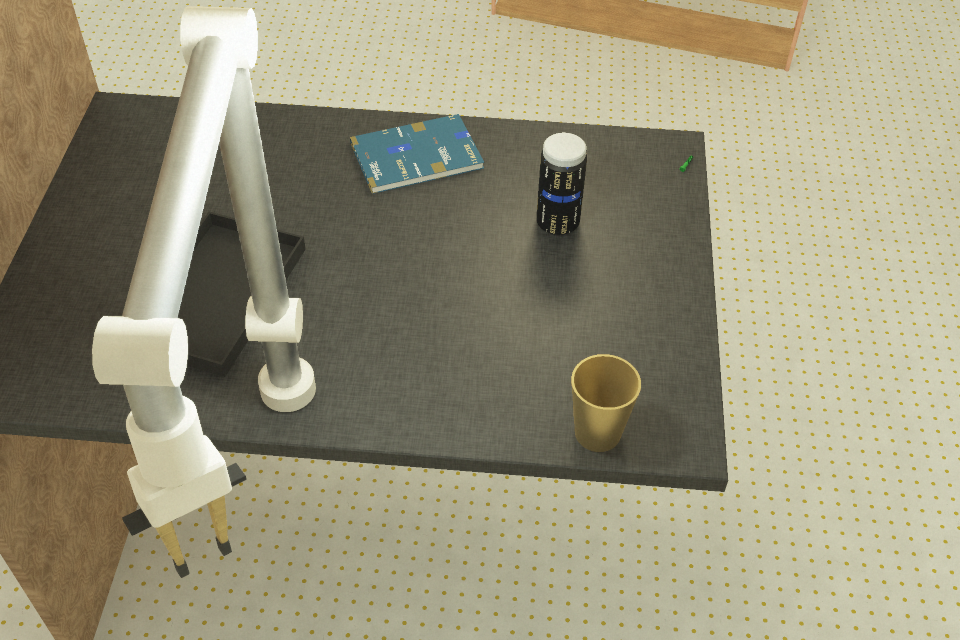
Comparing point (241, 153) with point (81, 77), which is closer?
point (241, 153)

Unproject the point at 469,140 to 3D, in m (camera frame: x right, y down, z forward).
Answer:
(-0.017, -0.286, 1.780)

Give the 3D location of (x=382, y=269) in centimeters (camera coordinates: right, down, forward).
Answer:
(-14.1, -7.3, 161.2)

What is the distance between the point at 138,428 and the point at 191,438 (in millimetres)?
43

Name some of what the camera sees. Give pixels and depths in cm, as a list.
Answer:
- book (416, 153): 175.8 cm

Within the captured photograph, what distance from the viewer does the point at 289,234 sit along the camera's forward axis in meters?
1.618

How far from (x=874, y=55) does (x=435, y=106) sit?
4.234 feet

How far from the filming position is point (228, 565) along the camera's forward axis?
2142mm

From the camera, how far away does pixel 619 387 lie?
1.399 metres

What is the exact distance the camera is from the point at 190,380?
147.6 centimetres

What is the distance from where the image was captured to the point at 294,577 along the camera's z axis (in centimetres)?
212.8

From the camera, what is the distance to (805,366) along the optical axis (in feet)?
8.137

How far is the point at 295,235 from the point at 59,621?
2.668ft

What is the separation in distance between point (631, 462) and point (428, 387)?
0.283 m

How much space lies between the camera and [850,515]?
2.234 meters

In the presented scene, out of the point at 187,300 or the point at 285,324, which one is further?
the point at 187,300

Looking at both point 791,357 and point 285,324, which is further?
point 791,357

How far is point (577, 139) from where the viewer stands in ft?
5.171
